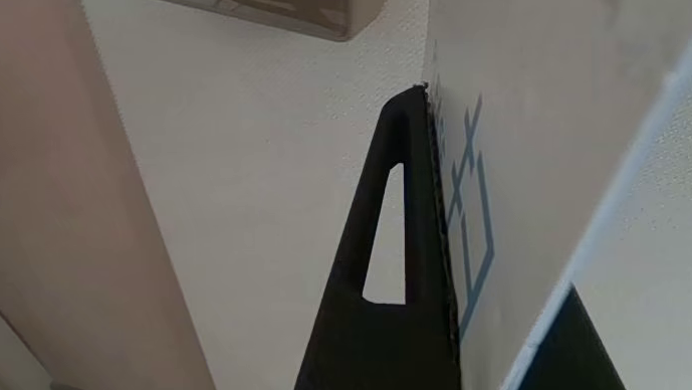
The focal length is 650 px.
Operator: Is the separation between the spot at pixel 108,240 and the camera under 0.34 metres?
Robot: no
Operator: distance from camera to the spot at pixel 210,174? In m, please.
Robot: 0.269 metres
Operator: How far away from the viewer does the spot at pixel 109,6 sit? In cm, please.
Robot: 21.4 centimetres
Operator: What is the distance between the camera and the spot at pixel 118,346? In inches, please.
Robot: 26.8 inches
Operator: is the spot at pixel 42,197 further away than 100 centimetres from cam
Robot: no
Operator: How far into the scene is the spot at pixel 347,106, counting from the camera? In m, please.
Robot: 0.206 metres
